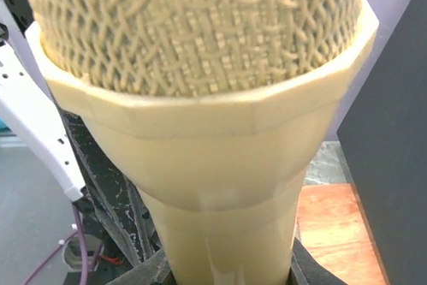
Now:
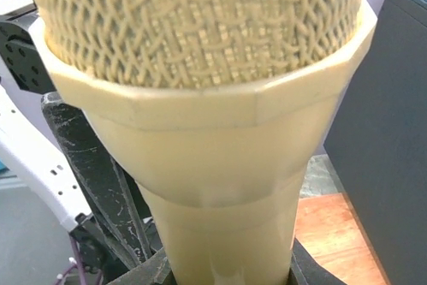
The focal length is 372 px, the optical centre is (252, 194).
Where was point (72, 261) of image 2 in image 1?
[74, 228]
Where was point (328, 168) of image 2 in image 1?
[338, 155]
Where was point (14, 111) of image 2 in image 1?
[22, 74]
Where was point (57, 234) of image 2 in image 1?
[61, 200]
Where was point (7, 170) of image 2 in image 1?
[14, 132]
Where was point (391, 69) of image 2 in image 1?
[416, 62]
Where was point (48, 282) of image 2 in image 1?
[50, 247]
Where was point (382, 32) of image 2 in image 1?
[413, 21]
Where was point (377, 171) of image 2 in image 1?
[389, 167]
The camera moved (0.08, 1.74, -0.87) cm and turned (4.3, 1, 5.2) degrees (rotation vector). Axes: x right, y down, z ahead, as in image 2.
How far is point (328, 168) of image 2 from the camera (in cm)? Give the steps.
In image 1: (338, 155)
Lens distortion: small
With the camera's turn undone = (338, 155) rotated by (-4.3, -1, -5.2) degrees = (328, 176)
Parallax in y = 176 - 168 = 8 px, too small to triangulate
Depth: about 72.3 cm
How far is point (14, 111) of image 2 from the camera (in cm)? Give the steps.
In image 1: (22, 74)
Lens distortion: small
With the camera's turn undone = (22, 74) rotated by (-4.3, -1, -5.2) degrees = (9, 124)
Parallax in y = 124 - 111 = 13 px
Pixels from centre = 124 - 194 = -70 px
Depth = (focal length * move down - pixels from centre * move ahead) / parallax = (372 * 1.74 - (-70) * (-0.87)) / 13 = (647.28 - 60.9) / 13 = 586.38 / 13 = 45.1 cm
